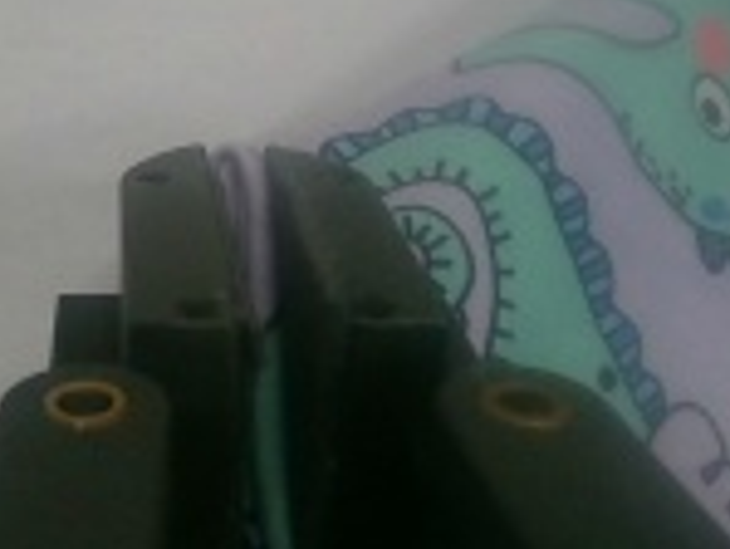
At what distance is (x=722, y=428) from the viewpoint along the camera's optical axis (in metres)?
0.122

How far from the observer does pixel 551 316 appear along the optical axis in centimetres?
11.3

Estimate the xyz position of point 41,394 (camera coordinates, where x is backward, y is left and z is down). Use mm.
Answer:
(-71, 22, 8)

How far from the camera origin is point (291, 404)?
0.091 m

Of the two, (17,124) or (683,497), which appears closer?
(683,497)

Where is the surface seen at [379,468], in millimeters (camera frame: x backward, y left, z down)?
(-83, -1, 15)

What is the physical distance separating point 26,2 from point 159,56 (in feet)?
0.065

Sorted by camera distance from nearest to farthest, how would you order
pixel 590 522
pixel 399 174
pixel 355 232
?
1. pixel 590 522
2. pixel 355 232
3. pixel 399 174

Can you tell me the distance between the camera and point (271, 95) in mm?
150

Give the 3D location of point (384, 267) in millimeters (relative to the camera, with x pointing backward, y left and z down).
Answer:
(-88, -1, -1)

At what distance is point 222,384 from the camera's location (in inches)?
3.10

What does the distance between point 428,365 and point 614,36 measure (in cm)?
7.4

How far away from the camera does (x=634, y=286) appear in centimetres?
12.3

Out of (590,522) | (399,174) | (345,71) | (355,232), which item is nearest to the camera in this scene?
(590,522)

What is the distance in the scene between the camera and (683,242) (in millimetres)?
132

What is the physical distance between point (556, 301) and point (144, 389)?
5.3cm

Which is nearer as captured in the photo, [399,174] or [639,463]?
[639,463]

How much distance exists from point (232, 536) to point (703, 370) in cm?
6.2

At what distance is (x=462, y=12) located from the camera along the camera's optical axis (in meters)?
0.173

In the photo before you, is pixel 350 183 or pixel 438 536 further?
pixel 350 183

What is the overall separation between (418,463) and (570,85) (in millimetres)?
66

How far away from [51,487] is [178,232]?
32 millimetres

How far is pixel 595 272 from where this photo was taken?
120 millimetres
